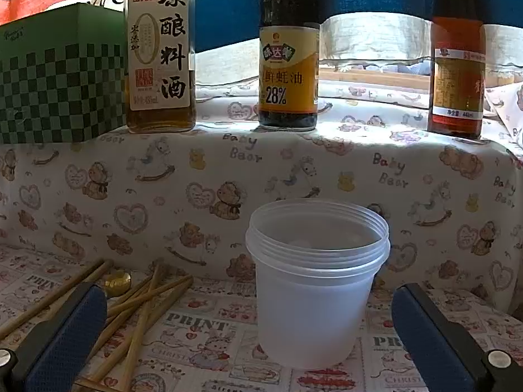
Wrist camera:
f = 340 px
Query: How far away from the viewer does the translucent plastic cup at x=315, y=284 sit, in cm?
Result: 19.1 cm
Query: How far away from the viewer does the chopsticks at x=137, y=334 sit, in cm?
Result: 24.5 cm
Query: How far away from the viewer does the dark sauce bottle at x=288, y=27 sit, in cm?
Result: 29.3 cm
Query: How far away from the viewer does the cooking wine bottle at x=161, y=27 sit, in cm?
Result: 28.8 cm
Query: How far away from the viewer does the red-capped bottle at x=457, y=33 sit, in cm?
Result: 27.7 cm
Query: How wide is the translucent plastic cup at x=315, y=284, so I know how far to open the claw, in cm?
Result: 7.5 cm
